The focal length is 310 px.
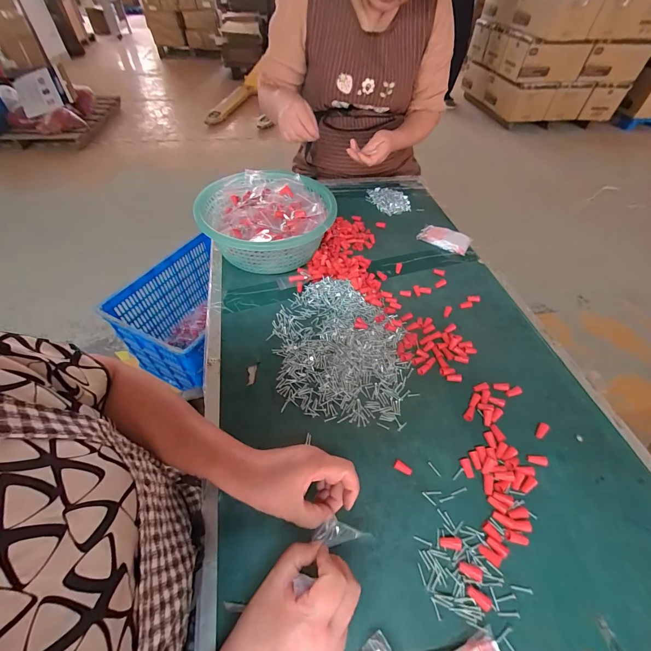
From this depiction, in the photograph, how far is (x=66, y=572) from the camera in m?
0.18

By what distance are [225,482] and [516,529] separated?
0.34m

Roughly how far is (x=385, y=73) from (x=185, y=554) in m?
1.05

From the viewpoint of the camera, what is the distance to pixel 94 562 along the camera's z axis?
0.19 metres

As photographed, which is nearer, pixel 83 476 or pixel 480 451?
pixel 83 476

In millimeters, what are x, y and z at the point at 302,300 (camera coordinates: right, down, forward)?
(-44, -48, 606)

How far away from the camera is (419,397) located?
47.9cm

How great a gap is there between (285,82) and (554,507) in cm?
115.6

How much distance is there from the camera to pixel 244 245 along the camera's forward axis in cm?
55.1

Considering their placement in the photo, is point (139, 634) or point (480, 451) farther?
point (480, 451)

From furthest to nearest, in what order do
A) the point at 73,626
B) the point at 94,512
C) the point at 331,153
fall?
1. the point at 331,153
2. the point at 94,512
3. the point at 73,626

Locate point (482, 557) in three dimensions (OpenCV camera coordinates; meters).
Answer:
(0.175, 0.258, 0.350)

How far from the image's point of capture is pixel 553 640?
31.1cm

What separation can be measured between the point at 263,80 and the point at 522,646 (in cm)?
125.8

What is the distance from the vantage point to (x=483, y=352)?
0.54m

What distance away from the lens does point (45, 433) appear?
0.685 ft

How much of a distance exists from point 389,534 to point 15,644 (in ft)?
1.05

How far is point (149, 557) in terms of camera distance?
238mm

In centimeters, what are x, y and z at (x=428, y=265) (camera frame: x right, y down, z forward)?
(22.8, -13.4, 69.8)

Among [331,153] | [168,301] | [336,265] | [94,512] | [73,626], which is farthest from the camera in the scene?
[168,301]

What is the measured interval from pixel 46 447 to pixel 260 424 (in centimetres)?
26.5

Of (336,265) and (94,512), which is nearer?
(94,512)

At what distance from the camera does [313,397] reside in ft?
1.55
